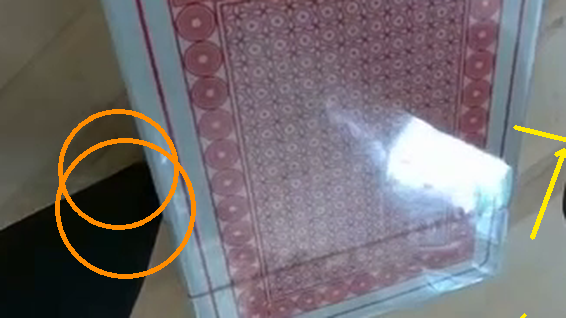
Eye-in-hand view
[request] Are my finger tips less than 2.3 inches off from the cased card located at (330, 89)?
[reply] yes
